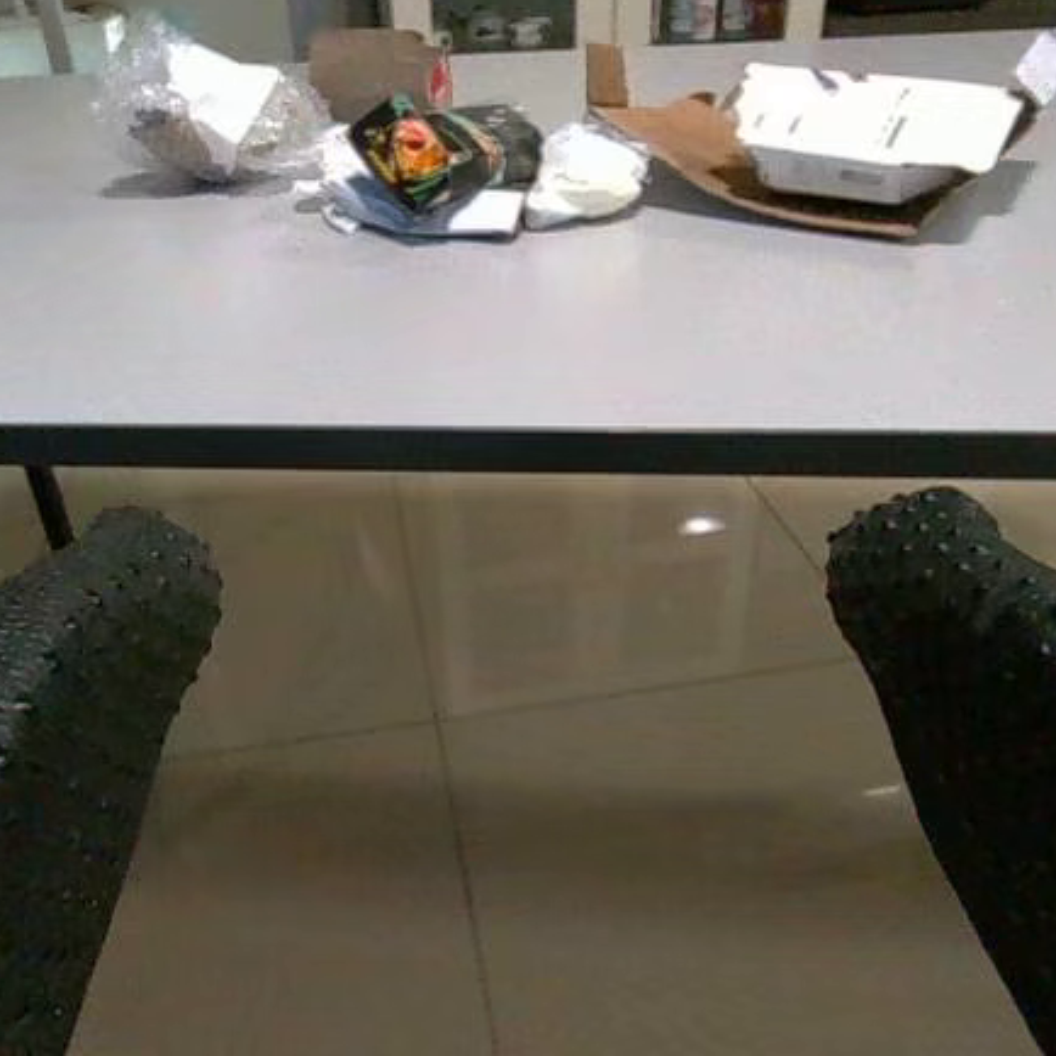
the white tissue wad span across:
4.5 centimeters.
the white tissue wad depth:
43.0 centimeters.
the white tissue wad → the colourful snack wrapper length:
6.7 centimeters.
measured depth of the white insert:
41.1 centimeters.
